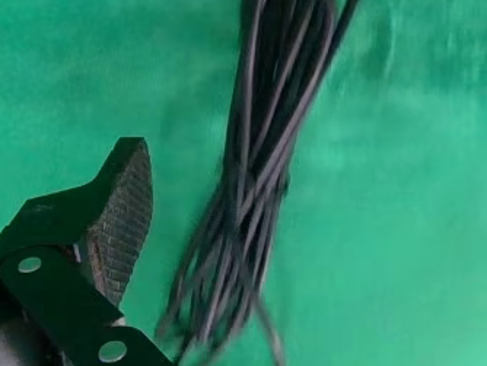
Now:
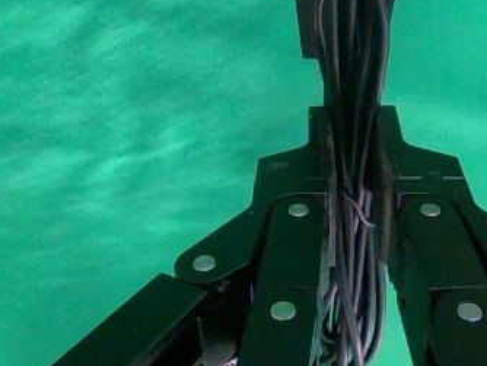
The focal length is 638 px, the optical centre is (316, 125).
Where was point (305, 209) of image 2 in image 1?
on the gripper
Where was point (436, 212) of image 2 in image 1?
on the gripper
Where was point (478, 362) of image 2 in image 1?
on the gripper
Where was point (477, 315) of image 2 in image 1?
on the gripper
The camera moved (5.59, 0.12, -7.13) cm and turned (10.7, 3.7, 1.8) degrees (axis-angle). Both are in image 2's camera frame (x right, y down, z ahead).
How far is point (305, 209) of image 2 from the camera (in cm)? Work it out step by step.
In image 1: it moves with the camera, so can't triangulate
Depth ≈ 11.4 cm
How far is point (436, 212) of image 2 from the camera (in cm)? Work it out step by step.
In image 1: it moves with the camera, so can't triangulate
Depth ≈ 11.3 cm
